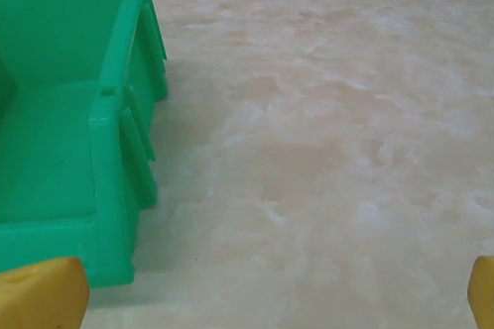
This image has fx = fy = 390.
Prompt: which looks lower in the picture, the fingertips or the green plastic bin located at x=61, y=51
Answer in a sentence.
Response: The fingertips are lower in the picture.

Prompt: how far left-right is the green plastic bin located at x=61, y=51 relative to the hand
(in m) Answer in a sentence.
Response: Lining my fingers up with the green plastic bin takes a sideways move of 0.144 m to the left.

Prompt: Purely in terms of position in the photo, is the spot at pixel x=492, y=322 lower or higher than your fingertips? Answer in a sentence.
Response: In the photo, the spot at pixel x=492, y=322 appears lower than the fingertips.

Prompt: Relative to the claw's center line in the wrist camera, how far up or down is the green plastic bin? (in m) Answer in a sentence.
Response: In the wrist camera image, the vertical offset of the green plastic bin from the gripper's pointing line is 0.007 m up.

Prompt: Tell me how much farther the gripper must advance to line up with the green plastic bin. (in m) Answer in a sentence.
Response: The gripper's remaining advance to be level with the green plastic bin is 0.189 m.

